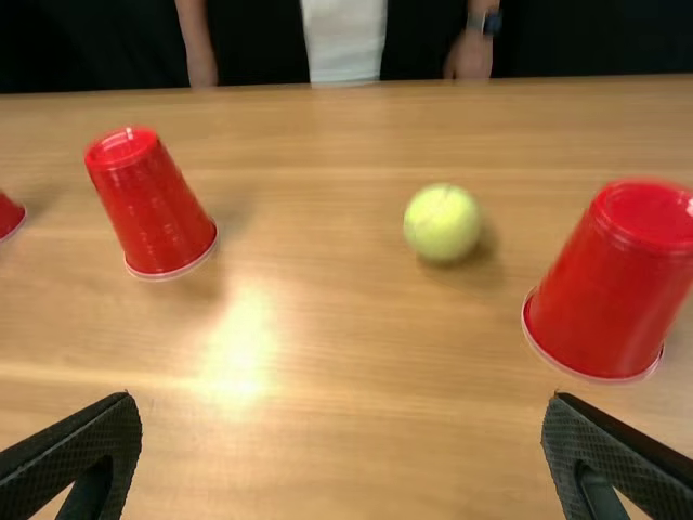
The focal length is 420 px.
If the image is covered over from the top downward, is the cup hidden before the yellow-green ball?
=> no
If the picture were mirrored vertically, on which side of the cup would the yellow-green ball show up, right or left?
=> left
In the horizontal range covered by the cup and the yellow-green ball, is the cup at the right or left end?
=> right
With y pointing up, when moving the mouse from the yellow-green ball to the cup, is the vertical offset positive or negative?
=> negative
